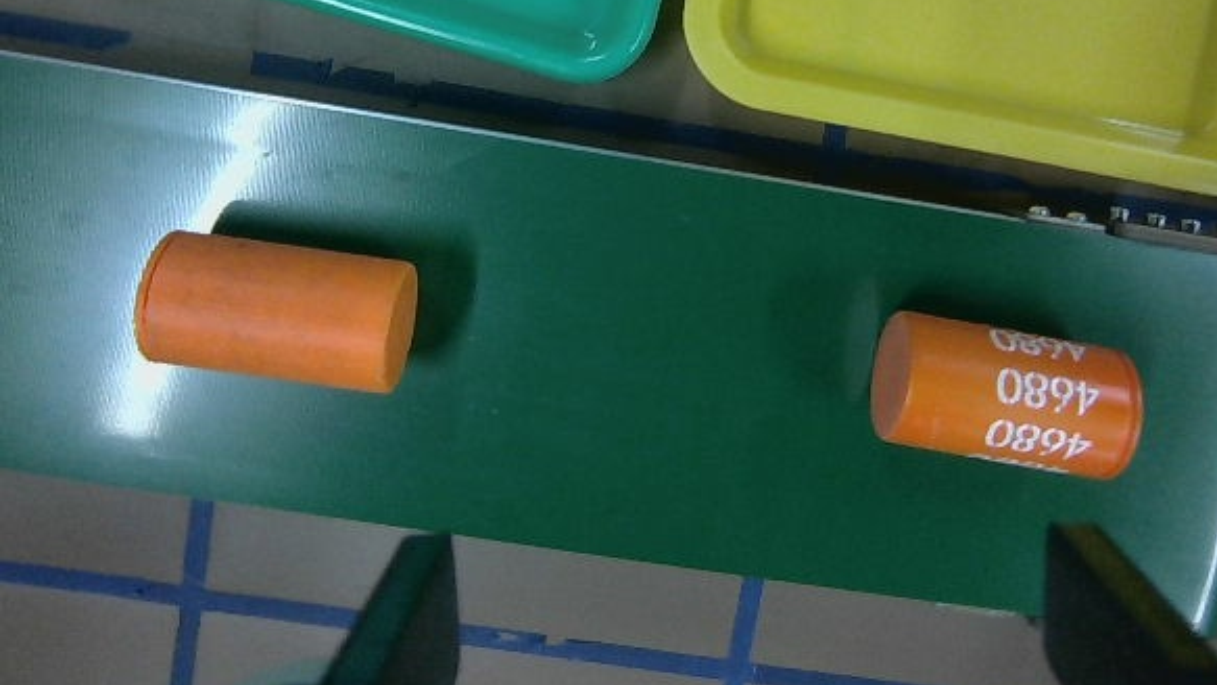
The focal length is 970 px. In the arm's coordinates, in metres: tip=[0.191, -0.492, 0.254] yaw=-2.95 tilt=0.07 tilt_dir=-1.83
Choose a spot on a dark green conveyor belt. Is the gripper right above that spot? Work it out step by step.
Dark green conveyor belt: at (641, 362)
Going straight down, the gripper lands at: (692, 330)
Error right in the picture ≈ -0.018 m
Error up in the picture ≈ -0.011 m
Picture right, in the arm's axes = (cos(yaw), sin(yaw)) = (cos(-2.95), sin(-2.95)) = (-0.982, -0.190)
Picture up, in the arm's axes = (-sin(yaw), cos(yaw)) = (0.190, -0.982)
Move = error right × picture right + error up × picture up = -0.018 × (-0.982, -0.190) + (-0.011) × (0.190, -0.982) = (0.016, 0.014) m
Goal = tip + move = (0.191, -0.492) + (0.016, 0.014) = (0.207, -0.478) m
Distance to move = √(0.016² + 0.014²) = 0.021 m
Lined up (within 0.02 m)? 0.021 ≥ 0.02, so no
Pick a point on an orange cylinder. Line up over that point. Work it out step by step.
Orange cylinder: at (971, 389)
Going straight down, the gripper lands at: (692, 330)
Error right in the picture ≈ 0.090 m
Error up in the picture ≈ -0.014 m
Picture right, in the arm's axes = (cos(yaw), sin(yaw)) = (cos(-2.95), sin(-2.95)) = (-0.982, -0.190)
Picture up, in the arm's axes = (-sin(yaw), cos(yaw)) = (0.190, -0.982)
Move = error right × picture right + error up × picture up = 0.090 × (-0.982, -0.190) + (-0.014) × (0.190, -0.982) = (-0.091, -0.003) m
Goal = tip + move = (0.191, -0.492) + (-0.091, -0.003) = (0.100, -0.495) m
Distance to move = √((-0.091)² + (-0.003)²) = 0.091 m
Lined up already (within 0.02 m)? 0.091 ≥ 0.02, so no
